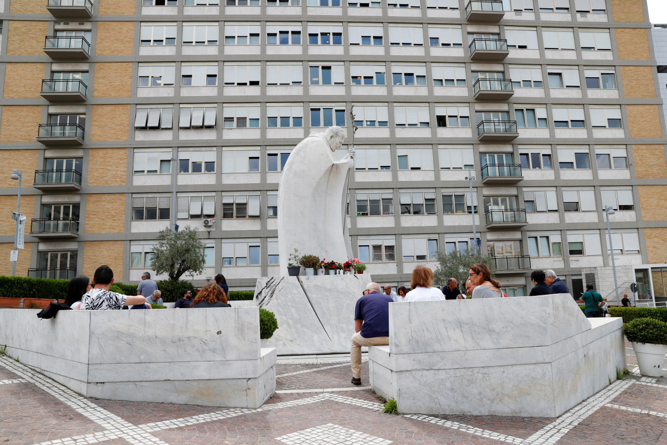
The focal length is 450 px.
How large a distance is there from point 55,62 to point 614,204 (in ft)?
144

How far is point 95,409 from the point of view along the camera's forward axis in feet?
17.0

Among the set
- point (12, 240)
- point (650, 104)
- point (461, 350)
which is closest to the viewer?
point (461, 350)

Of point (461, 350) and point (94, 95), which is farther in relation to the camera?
point (94, 95)

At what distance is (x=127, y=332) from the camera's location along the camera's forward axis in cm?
557

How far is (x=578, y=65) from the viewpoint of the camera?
36156 millimetres

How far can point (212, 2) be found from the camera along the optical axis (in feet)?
113

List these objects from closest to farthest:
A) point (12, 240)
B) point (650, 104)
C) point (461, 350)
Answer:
1. point (461, 350)
2. point (12, 240)
3. point (650, 104)

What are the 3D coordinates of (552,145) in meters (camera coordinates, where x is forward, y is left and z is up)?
(35.31, -17.35, 6.08)

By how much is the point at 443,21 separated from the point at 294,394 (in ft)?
118

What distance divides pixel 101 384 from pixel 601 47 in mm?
43303

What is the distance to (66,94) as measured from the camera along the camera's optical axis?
31328 mm

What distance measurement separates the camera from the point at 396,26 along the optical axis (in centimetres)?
3544

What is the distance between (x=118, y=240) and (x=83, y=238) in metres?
2.36

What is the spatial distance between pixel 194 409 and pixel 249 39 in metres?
33.6

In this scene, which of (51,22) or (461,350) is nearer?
(461,350)

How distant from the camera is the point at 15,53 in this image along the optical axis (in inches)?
1278

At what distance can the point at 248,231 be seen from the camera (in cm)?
3219

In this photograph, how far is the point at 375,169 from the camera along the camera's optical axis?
3353 centimetres

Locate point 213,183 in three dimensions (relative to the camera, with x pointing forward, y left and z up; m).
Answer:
(32.28, 8.71, 2.80)

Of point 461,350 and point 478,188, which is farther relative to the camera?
point 478,188

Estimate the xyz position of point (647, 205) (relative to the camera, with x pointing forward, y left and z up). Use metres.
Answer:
(34.81, -24.60, 1.35)

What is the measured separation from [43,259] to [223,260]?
12423mm
